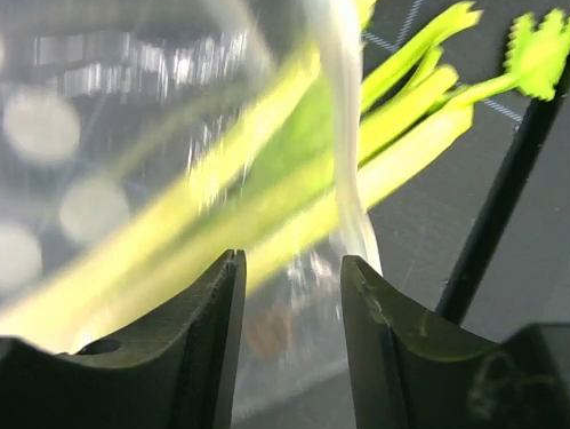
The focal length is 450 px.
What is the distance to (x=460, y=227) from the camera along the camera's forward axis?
0.696 ft

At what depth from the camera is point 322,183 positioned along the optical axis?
0.200 metres

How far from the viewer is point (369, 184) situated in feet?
0.671

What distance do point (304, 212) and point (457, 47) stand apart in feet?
0.352

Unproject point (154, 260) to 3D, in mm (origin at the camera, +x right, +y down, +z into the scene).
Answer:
(-56, 20, 197)

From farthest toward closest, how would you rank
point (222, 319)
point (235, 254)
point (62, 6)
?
point (62, 6) > point (235, 254) > point (222, 319)

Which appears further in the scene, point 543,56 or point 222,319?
point 543,56

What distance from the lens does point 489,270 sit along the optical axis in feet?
0.696

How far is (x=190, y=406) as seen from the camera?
77 mm

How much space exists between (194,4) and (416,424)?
0.193 meters

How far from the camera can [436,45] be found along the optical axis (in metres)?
0.206

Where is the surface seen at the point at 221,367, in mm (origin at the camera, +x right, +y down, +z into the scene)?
(-15, 36, 107)

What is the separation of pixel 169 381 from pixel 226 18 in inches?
6.88

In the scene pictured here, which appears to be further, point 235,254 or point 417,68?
point 417,68

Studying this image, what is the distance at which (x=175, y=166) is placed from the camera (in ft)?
0.661

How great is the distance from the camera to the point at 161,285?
0.649 ft

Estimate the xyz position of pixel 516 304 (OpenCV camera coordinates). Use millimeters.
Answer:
(113, 44, 213)

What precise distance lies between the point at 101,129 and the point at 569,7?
0.229 meters

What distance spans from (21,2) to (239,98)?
0.101 m

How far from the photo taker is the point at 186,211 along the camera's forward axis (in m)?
0.197

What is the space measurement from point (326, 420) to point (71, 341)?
12.1 cm

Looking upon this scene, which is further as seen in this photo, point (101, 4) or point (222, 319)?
point (101, 4)

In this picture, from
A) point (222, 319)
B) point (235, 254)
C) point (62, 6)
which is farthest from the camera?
point (62, 6)
